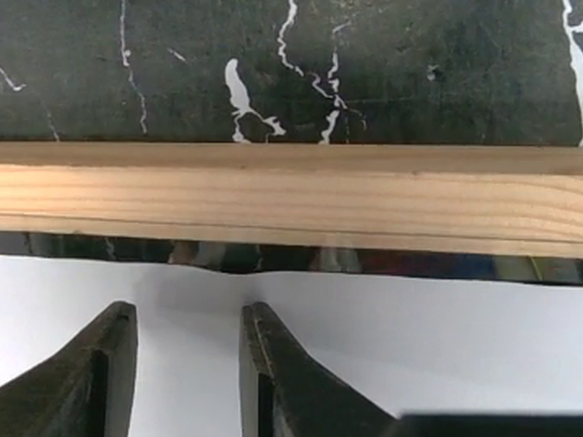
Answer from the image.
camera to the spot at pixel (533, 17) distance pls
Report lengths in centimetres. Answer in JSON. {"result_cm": 13.1}
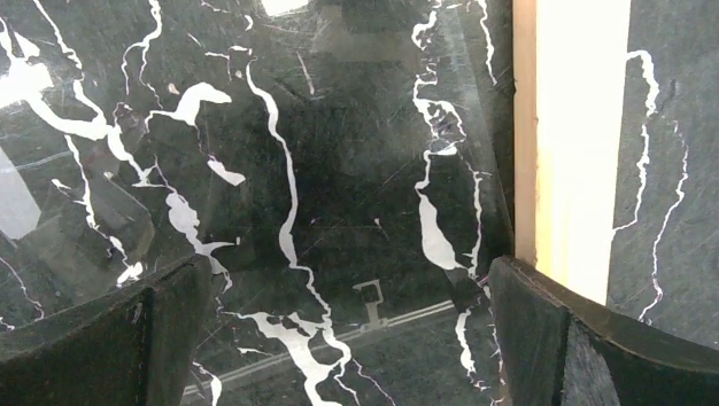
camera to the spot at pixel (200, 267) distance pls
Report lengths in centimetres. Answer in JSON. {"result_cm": 14.2}
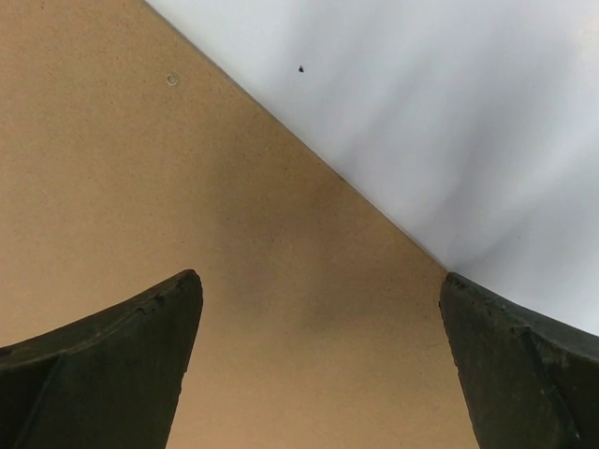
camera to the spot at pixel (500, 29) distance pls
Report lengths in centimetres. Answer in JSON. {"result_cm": 10.2}
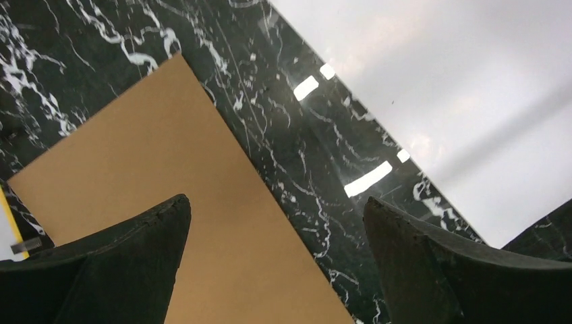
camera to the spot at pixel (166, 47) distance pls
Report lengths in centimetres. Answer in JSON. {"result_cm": 33.8}
